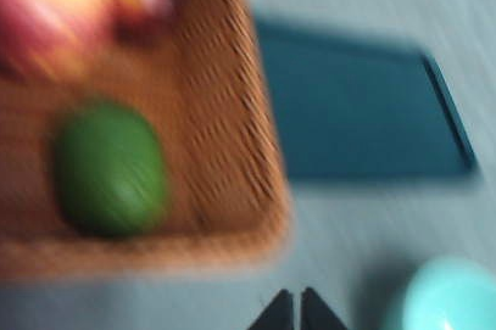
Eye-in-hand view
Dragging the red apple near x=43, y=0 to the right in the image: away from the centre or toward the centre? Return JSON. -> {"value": "toward the centre"}
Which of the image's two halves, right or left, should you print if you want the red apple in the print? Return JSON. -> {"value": "left"}
